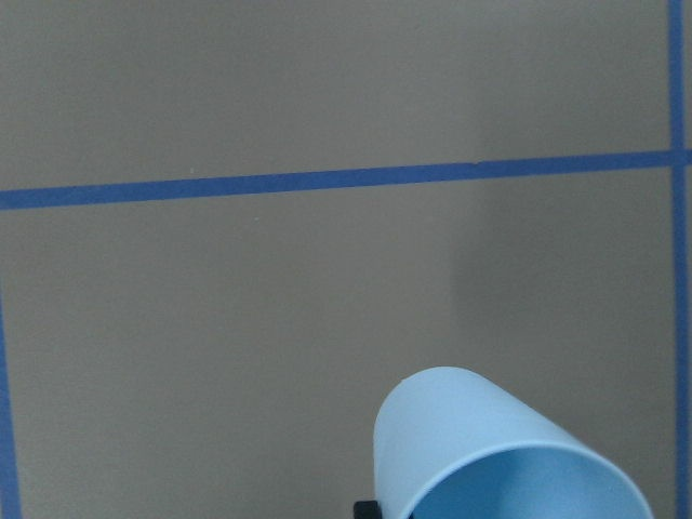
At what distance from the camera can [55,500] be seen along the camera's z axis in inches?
10.95

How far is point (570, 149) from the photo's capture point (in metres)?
0.31

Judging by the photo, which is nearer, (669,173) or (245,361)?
(245,361)

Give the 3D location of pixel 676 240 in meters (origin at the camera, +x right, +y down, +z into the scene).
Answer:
(0.212, -0.014, 0.321)

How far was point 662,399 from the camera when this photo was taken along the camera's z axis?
32.5 cm

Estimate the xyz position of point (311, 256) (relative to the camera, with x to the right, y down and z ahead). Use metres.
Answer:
(-0.020, -0.003, 0.290)

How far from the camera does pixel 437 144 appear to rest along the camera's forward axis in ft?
0.97

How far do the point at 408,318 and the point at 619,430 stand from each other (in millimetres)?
160

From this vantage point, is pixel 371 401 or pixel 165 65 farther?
pixel 371 401

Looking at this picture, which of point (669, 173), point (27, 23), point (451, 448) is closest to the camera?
point (451, 448)

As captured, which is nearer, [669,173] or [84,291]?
[84,291]

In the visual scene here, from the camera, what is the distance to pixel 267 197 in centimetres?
28.4

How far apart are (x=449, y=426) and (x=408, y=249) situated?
147 millimetres

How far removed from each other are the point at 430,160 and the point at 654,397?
0.698 feet

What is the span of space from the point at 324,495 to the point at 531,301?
17.2 cm

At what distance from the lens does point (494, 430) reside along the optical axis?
0.521ft

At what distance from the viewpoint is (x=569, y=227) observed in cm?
31.0

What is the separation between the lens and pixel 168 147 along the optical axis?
27.5cm

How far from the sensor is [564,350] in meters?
0.31

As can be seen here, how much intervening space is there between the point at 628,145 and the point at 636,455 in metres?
0.20

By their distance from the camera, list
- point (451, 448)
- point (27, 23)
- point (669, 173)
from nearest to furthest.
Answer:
point (451, 448), point (27, 23), point (669, 173)

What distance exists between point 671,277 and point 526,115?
14.2 cm

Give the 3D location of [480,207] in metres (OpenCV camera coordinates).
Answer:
(0.081, -0.033, 0.302)
